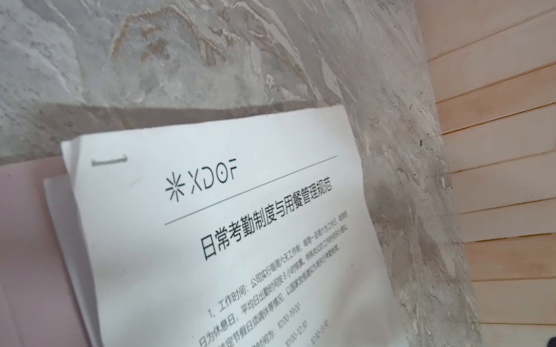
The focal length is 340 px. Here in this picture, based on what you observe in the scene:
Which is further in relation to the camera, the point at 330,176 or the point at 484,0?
the point at 484,0

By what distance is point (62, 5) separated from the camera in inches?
4.19

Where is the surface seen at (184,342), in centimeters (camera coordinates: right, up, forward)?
(-3.3, -5.5, 11.2)

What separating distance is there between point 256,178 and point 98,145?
0.267ft

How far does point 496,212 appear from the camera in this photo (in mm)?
662

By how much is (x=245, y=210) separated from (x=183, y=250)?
0.136 feet

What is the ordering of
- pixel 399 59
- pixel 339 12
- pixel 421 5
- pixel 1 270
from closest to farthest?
pixel 1 270 → pixel 339 12 → pixel 399 59 → pixel 421 5

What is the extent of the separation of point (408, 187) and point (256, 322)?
298 millimetres

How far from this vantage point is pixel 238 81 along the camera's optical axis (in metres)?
0.179

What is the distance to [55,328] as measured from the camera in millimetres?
81

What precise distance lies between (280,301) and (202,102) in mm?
93

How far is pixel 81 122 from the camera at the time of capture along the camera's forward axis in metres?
0.103

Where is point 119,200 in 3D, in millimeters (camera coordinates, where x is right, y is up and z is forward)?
(-51, -8, 104)

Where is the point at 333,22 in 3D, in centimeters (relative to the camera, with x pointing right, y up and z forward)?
(4.2, 11.5, 31.1)

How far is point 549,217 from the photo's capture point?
62.8cm

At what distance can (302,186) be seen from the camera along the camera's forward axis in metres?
0.202

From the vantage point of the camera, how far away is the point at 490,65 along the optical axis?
662 millimetres

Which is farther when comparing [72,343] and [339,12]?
[339,12]

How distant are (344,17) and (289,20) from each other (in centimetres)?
11.3

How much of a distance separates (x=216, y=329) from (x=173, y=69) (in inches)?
3.92

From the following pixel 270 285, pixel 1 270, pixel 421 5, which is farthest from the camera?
pixel 421 5

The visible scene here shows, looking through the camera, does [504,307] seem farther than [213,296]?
Yes

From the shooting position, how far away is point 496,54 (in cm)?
65.7
